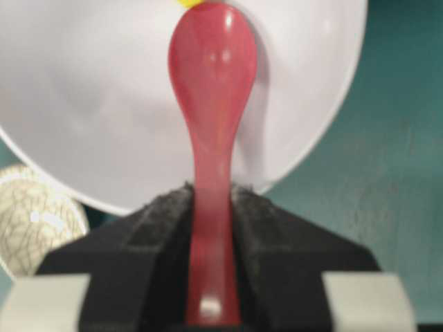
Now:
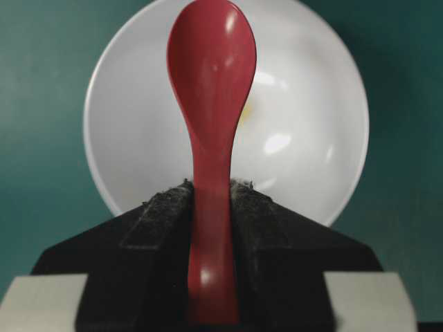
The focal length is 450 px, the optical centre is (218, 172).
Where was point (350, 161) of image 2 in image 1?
[337, 75]
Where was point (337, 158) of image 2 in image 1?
[319, 67]
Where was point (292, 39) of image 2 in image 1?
out of view
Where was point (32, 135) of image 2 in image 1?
out of view
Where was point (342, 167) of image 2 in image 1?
[325, 82]
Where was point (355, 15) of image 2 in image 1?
out of view
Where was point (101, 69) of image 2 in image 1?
out of view
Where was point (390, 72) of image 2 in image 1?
out of view
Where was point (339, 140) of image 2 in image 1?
[326, 40]
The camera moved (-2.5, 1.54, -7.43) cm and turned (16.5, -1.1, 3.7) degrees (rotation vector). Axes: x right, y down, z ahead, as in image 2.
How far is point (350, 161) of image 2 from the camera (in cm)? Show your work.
Same point in image 1: (337, 75)
Lens distortion: small
Corrected for the turn = (337, 75) rotated by (-16.5, 1.1, -3.7) degrees = (341, 198)
Disparity in y = 198 - 161 = 37 px
Pixels from centre = 198 - 172 = 26 px
Depth = (focal length * move down - pixels from centre * move ahead) / disparity = (450 * 1.54 - 26 * (-7.43)) / 37 = (693 - (-193.18)) / 37 = 886.18 / 37 = 24.0 cm
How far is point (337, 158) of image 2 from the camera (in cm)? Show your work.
Same point in image 1: (319, 67)
Lens distortion: small
Corrected for the turn = (319, 67) rotated by (-16.5, 1.1, -3.7) degrees = (323, 192)
Disparity in y = 192 - 158 = 34 px
Pixels from centre = 192 - 172 = 20 px
Depth = (focal length * move down - pixels from centre * move ahead) / disparity = (450 * 1.54 - 20 * (-7.43)) / 34 = (693 - (-148.6)) / 34 = 841.6 / 34 = 24.8 cm
